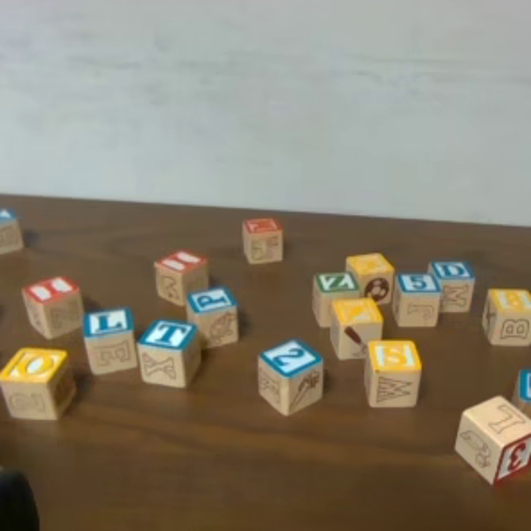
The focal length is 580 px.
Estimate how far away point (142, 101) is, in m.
0.57
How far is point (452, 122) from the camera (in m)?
0.56
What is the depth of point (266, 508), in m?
0.29
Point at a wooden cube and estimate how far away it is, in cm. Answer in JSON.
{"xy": [496, 443], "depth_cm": 30.0}
